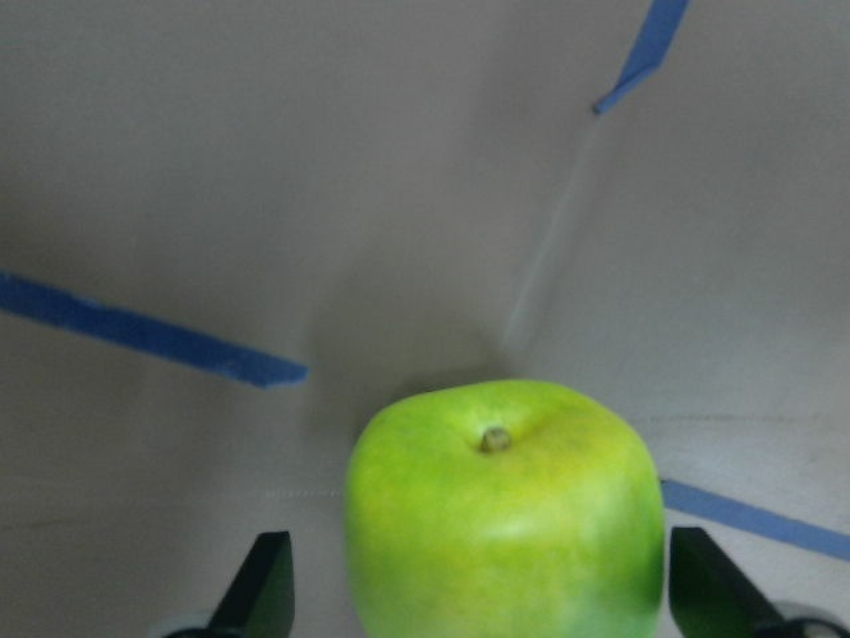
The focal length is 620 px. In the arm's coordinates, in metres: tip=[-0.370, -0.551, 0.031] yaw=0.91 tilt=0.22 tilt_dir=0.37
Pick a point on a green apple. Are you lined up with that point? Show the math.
Green apple: at (506, 511)
Where the gripper would land: (476, 542)
Gap right in the image ≈ 0.001 m
Gap up in the image ≈ 0.023 m
Image right, in the arm's axes = (cos(yaw), sin(yaw)) = (cos(0.91), sin(0.91)) = (0.614, 0.790)
Image up, in the arm's axes = (-sin(yaw), cos(yaw)) = (-0.790, 0.614)
Move = gap right × image right + gap up × image up = 0.001 × (0.614, 0.790) + 0.023 × (-0.790, 0.614) = (-0.018, 0.015) m
New position = tip + move = (-0.370, -0.551) + (-0.018, 0.015) = (-0.388, -0.536) m
Distance to move = √((-0.018)² + 0.015²) = 0.023 m
Lined up (within 0.02 m)? 0.023 ≥ 0.02, so no
